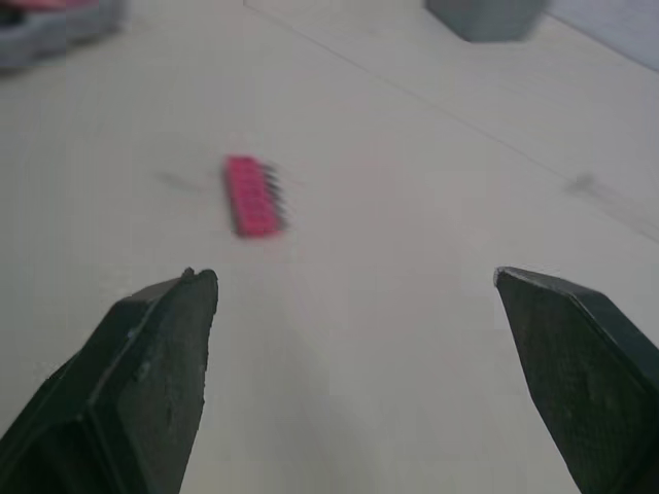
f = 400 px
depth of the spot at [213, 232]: 0.188 m
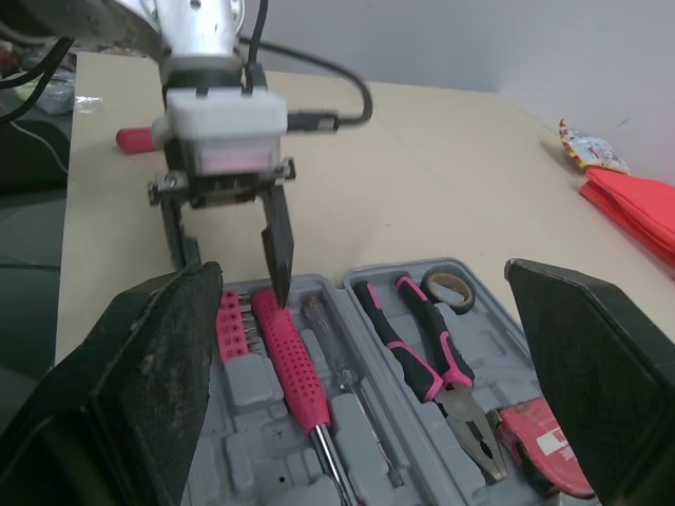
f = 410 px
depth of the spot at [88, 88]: 0.488 m
